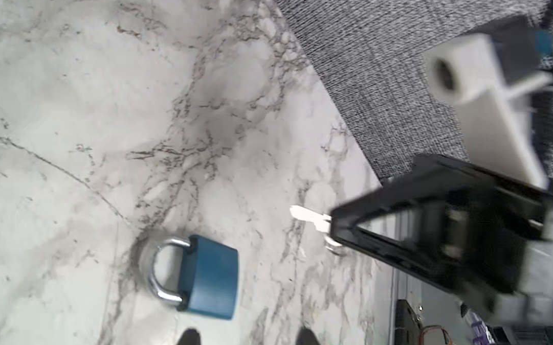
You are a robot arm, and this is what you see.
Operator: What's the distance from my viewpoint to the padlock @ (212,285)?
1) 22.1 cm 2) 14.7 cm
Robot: 1
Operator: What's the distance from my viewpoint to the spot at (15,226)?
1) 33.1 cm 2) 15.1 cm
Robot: 2
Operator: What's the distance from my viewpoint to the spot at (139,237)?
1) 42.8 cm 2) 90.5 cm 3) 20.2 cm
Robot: 3
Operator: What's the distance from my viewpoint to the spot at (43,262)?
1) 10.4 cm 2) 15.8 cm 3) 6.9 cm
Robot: 2
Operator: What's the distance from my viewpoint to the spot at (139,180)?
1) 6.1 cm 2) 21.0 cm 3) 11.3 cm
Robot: 2
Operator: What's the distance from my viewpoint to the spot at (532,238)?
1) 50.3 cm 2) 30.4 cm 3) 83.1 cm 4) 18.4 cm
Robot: 4
